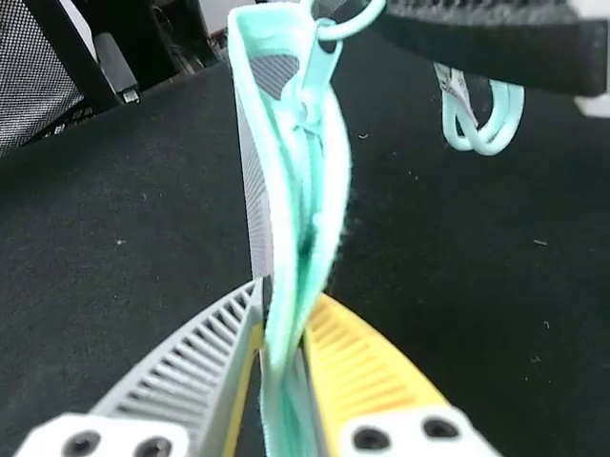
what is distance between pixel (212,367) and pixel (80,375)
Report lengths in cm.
roughly 26 centimeters
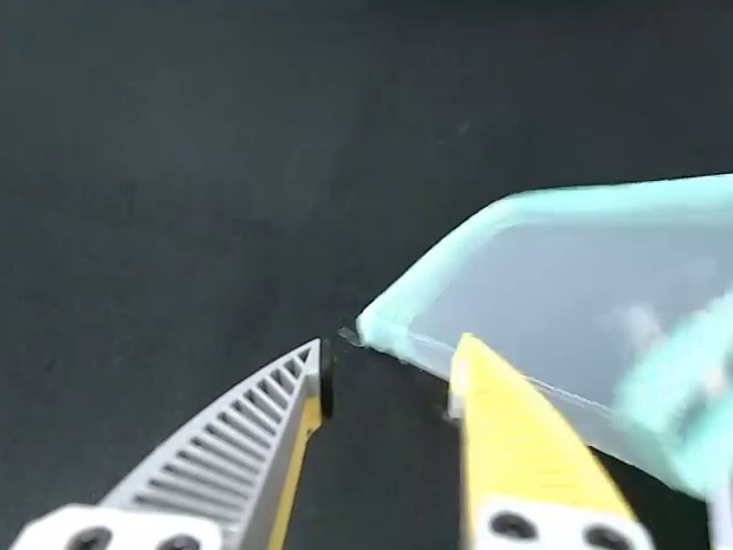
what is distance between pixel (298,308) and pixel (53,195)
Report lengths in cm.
roughly 18 centimeters
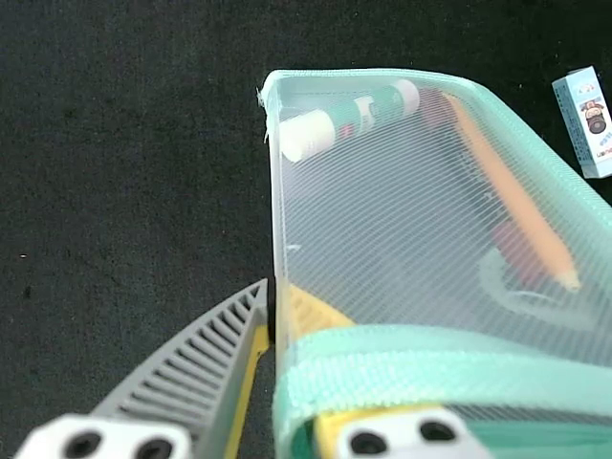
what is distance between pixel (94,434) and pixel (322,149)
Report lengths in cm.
roughly 20 centimeters
